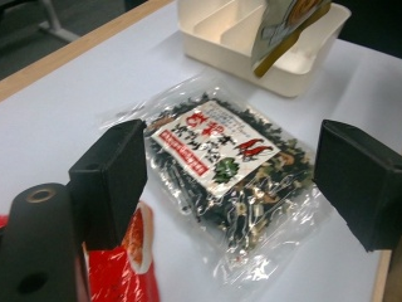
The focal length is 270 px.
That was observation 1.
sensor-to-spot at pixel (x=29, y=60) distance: 161 cm
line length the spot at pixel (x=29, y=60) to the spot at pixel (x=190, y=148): 170 cm
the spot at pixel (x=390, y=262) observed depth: 27 cm
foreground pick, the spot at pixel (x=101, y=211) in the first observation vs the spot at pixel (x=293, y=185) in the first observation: the spot at pixel (x=101, y=211) in the first observation
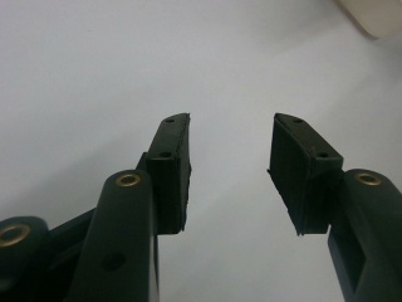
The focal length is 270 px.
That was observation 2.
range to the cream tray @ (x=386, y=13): 29 cm
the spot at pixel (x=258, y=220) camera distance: 18 cm
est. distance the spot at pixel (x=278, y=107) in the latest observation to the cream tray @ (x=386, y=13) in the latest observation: 19 cm
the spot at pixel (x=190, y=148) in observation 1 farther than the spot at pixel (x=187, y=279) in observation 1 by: 7 cm
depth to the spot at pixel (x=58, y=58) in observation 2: 18 cm
